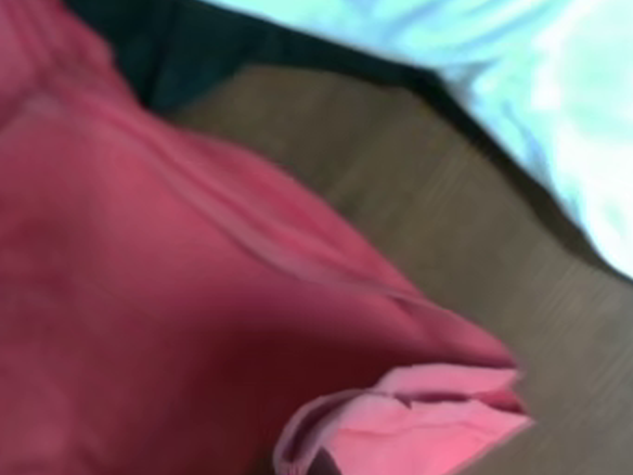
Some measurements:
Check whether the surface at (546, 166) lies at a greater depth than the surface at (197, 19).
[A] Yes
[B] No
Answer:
B
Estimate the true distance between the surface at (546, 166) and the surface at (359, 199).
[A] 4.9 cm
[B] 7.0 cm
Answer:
B
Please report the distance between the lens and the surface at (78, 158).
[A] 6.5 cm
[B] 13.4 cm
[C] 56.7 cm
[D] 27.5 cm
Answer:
D
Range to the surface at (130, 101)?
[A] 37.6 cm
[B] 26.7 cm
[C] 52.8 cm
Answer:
B
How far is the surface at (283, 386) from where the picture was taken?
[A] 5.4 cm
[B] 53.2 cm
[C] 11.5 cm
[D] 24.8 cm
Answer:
D
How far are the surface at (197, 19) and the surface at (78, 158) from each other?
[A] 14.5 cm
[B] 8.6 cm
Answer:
B
